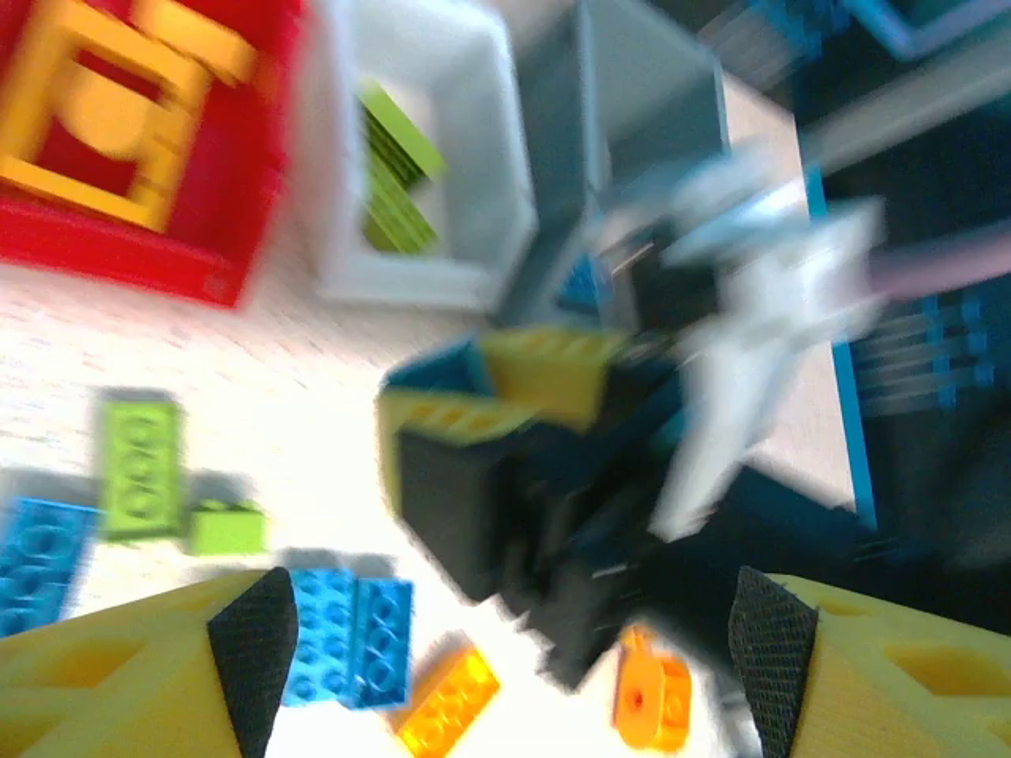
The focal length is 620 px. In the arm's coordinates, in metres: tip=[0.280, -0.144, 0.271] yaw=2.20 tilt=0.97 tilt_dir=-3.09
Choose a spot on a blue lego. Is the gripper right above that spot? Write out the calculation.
Blue lego: at (48, 536)
Spot straight below the gripper: (177, 570)
Gap right in the image: about -0.053 m
Gap up in the image: about 0.014 m
Image right, in the arm's axes = (cos(yaw), sin(yaw)) = (cos(2.20), sin(2.20)) = (-0.589, 0.808)
Image up, in the arm's axes = (-sin(yaw), cos(yaw)) = (-0.808, -0.589)
Move = gap right * image right + gap up * image up = -0.053 * (-0.589, 0.808) + 0.014 * (-0.808, -0.589) = (0.020, -0.051) m
Goal = tip + move = (0.280, -0.144) + (0.020, -0.051) = (0.300, -0.195) m
Length of the move = sqrt(0.020^2 + (-0.051)^2) = 0.055 m
Lined up (within 0.02 m)? 0.055 >= 0.02, so no
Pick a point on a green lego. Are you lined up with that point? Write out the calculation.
Green lego: at (223, 529)
Spot straight below the gripper: (177, 570)
Gap right in the image: about 0.011 m
Gap up in the image: about 0.018 m
Image right, in the arm's axes = (cos(yaw), sin(yaw)) = (cos(2.20), sin(2.20)) = (-0.589, 0.808)
Image up, in the arm's axes = (-sin(yaw), cos(yaw)) = (-0.808, -0.589)
Move = gap right * image right + gap up * image up = 0.011 * (-0.589, 0.808) + 0.018 * (-0.808, -0.589) = (-0.021, -0.002) m
Goal = tip + move = (0.280, -0.144) + (-0.021, -0.002) = (0.259, -0.146) m
Length of the move = sqrt((-0.021)^2 + (-0.002)^2) = 0.021 m
Lined up (within 0.02 m)? 0.021 >= 0.02, so no
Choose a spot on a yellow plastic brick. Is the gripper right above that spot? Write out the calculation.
Yellow plastic brick: at (458, 690)
Spot straight below the gripper: (177, 570)
Gap right in the image: about 0.149 m
Gap up in the image: about -0.064 m
Image right, in the arm's axes = (cos(yaw), sin(yaw)) = (cos(2.20), sin(2.20)) = (-0.589, 0.808)
Image up, in the arm's axes = (-sin(yaw), cos(yaw)) = (-0.808, -0.589)
Move = gap right * image right + gap up * image up = 0.149 * (-0.589, 0.808) + (-0.064) * (-0.808, -0.589) = (-0.036, 0.158) m
Goal = tip + move = (0.280, -0.144) + (-0.036, 0.158) = (0.244, 0.014) m
Length of the move = sqrt((-0.036)^2 + 0.158^2) = 0.162 m
Lined up (within 0.02 m)? 0.162 >= 0.02, so no
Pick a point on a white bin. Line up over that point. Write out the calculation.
White bin: at (439, 56)
Spot straight below the gripper: (177, 570)
Gap right in the image: about 0.101 m
Gap up in the image: about 0.325 m
Image right, in the arm's axes = (cos(yaw), sin(yaw)) = (cos(2.20), sin(2.20)) = (-0.589, 0.808)
Image up, in the arm's axes = (-sin(yaw), cos(yaw)) = (-0.808, -0.589)
Move = gap right * image right + gap up * image up = 0.101 * (-0.589, 0.808) + 0.325 * (-0.808, -0.589) = (-0.322, -0.110) m
Goal = tip + move = (0.280, -0.144) + (-0.322, -0.110) = (-0.042, -0.254) m
Length of the move = sqrt((-0.322)^2 + (-0.110)^2) = 0.340 m
Lined up already (within 0.02 m)? 0.340 >= 0.02, so no
